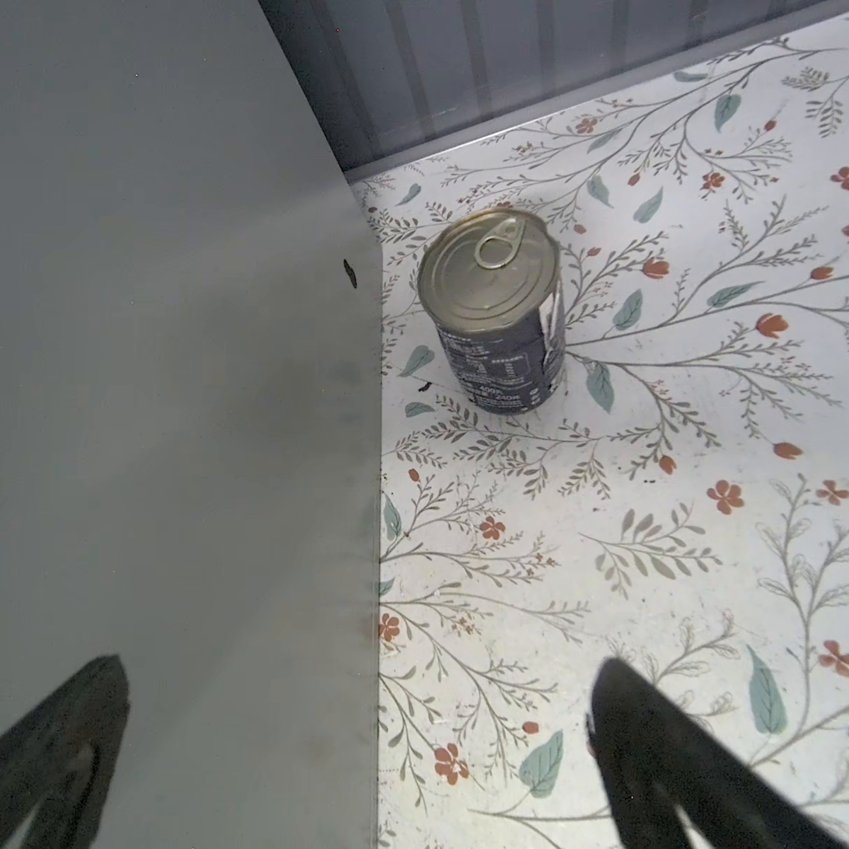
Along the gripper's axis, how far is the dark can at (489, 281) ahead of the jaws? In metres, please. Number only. 0.192
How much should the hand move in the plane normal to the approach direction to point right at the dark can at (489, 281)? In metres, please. 0.072 right / 0.033 up
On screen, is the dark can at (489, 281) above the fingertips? yes
